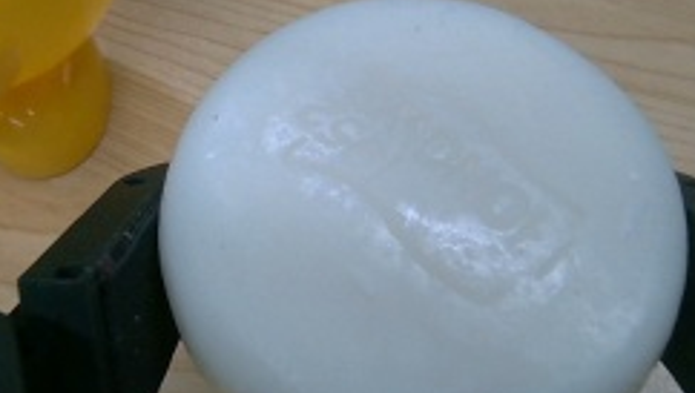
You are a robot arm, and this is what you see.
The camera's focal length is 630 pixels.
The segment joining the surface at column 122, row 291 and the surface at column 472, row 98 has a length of 1.8 inches.
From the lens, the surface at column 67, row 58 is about 5.5 inches away.
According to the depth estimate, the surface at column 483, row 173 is 2.8 inches from the camera.
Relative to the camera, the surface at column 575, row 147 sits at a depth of 2.9 inches.
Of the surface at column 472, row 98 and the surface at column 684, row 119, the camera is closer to the surface at column 472, row 98.
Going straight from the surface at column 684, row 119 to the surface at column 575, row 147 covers 3.6 inches.
